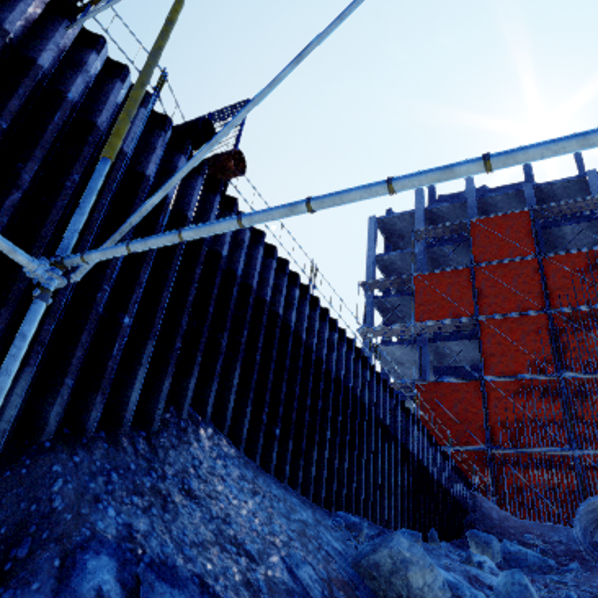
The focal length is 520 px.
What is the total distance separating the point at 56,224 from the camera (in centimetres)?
555

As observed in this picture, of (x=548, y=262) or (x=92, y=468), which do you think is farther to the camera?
(x=548, y=262)

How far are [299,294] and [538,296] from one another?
26.8 metres

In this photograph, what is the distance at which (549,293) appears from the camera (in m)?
33.6

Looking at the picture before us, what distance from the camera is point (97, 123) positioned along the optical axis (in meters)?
6.20

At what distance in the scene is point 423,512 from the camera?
1648cm

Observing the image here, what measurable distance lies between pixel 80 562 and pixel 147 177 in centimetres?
469

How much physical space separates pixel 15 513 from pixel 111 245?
3.02 metres

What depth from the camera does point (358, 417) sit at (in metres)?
12.8

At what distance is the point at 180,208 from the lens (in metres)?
7.72

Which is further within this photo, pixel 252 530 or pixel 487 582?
pixel 487 582

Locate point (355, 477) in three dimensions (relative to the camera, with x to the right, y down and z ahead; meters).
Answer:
(1.13, 3.79, 12.15)

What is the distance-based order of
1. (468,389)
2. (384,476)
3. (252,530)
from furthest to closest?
(468,389)
(384,476)
(252,530)

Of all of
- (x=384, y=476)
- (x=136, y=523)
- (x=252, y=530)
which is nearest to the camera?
(x=136, y=523)

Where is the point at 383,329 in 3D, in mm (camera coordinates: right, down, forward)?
(5592, 1837, 37784)

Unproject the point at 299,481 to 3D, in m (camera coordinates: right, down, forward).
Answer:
(-0.06, 3.17, 9.87)

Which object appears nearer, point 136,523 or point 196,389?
point 136,523

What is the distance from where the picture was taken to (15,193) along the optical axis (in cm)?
507

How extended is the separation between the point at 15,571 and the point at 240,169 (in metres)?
6.59

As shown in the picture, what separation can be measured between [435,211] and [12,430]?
139ft

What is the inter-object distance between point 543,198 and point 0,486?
43.4 m

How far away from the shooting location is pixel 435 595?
23.3 ft

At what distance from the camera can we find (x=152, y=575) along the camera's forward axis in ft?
15.0
